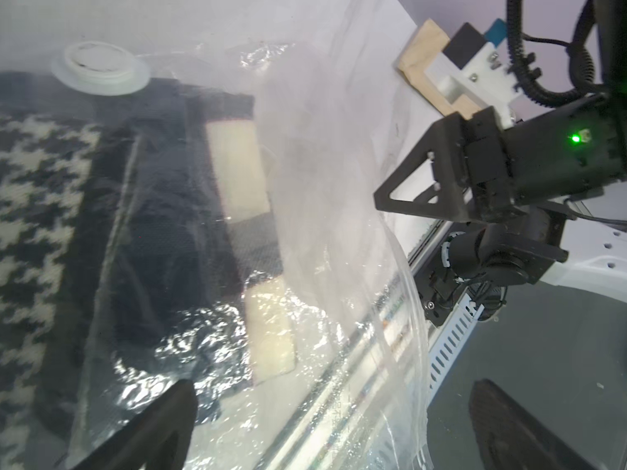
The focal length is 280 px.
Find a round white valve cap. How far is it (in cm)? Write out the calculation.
Pixel: (96, 67)
Opposite edges: (95, 94), (106, 42)
Span in the image = sqrt((106 - 95)^2 + (94 - 42)^2) = 53 px
True span ≈ 3.8 cm
Depth = focal length * true span / span in the image = 280 * 3.8 / 53 = 20.1 cm
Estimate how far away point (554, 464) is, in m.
0.061
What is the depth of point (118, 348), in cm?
16.1
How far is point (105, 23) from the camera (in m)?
0.309
